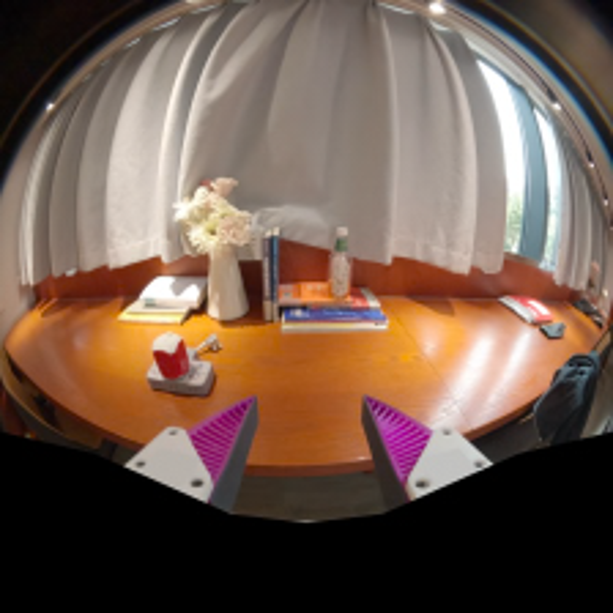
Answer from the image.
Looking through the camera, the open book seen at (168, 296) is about 65.4 centimeters away.
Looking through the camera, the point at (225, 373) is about 46.9 centimeters away.
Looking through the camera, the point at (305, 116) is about 55.4 centimeters away.
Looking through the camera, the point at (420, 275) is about 82.5 centimeters away.
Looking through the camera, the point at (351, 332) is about 62.8 centimeters away.
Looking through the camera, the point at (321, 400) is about 41.5 centimeters away.
